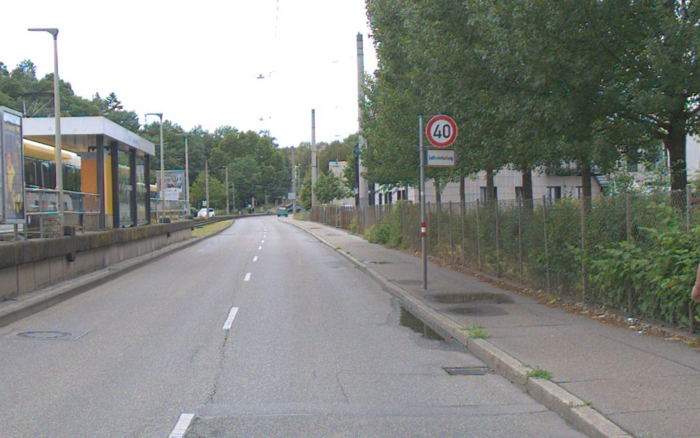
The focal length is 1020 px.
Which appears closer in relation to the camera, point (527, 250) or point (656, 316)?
point (656, 316)

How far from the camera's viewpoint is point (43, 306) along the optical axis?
16033 millimetres

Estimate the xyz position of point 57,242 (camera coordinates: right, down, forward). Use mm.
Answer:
(-5653, 435, 19399)

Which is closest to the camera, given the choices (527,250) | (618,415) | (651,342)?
(618,415)

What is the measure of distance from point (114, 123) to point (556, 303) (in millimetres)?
14446

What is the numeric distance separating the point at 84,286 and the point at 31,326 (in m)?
5.48

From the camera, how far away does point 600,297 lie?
15395 millimetres

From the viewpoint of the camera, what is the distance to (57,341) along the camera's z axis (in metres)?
12.4

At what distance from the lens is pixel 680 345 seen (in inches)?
427

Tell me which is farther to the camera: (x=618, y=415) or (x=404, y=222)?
(x=404, y=222)

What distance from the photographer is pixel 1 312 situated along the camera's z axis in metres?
14.3

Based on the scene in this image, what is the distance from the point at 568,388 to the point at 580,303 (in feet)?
23.2

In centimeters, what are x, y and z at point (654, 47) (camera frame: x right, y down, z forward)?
(434, -233, 1471)

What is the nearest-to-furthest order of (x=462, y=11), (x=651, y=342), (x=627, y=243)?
(x=651, y=342), (x=627, y=243), (x=462, y=11)

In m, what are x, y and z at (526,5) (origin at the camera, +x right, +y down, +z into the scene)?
(2.57, -2.96, 14.90)

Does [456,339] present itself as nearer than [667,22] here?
Yes

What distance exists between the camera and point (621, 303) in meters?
14.5

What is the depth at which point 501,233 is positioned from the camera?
2146 cm

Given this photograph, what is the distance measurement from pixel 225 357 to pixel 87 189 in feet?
51.3

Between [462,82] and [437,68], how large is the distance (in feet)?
1.66

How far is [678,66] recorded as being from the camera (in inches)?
556

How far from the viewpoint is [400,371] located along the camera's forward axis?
10.6 meters

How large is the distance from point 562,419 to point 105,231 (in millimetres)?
19446
